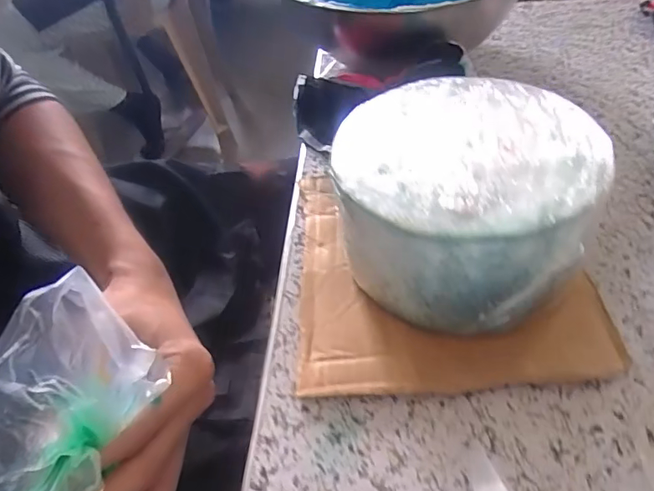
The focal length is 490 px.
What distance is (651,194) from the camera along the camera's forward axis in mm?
332

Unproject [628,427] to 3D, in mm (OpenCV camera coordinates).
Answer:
(149, 90, 237)

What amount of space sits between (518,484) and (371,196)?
0.498 ft

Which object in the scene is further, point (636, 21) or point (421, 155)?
point (636, 21)

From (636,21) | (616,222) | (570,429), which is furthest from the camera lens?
(636,21)

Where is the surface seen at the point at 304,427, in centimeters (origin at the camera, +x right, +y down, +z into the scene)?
(-1.2, 9.4, 25.8)

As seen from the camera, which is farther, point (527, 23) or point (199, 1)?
point (199, 1)

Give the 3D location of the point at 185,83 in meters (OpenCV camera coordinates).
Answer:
(-0.460, -0.529, 1.594)

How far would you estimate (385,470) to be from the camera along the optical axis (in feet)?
0.783

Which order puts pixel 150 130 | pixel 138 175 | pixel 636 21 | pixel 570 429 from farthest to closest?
pixel 150 130 → pixel 138 175 → pixel 636 21 → pixel 570 429

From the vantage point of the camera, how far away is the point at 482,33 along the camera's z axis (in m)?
0.409

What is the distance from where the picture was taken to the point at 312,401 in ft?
0.868

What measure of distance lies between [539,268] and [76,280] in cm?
20.6

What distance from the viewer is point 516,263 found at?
223 millimetres

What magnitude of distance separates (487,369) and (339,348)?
8.0 cm

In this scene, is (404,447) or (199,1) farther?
(199,1)

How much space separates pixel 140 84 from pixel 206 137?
0.257 metres

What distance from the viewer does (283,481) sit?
242 millimetres

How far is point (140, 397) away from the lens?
228 millimetres

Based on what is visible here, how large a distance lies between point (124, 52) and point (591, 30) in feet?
3.964

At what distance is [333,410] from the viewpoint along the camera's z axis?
0.857 ft

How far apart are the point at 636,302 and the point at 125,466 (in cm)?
28.9

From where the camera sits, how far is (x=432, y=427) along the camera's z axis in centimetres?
24.9
